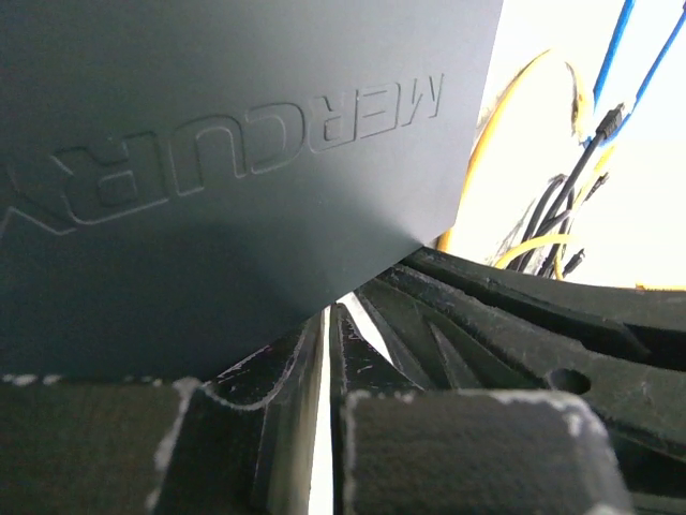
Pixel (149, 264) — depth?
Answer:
7.0 centimetres
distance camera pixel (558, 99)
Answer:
25.4 centimetres
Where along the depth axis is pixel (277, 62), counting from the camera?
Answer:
7.0 centimetres
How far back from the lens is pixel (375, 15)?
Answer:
8.1 centimetres
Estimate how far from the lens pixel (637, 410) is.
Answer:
8.4 centimetres
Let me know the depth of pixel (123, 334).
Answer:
7.2 centimetres
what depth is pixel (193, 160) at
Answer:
6.7 centimetres
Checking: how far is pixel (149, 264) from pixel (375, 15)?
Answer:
6.3 centimetres
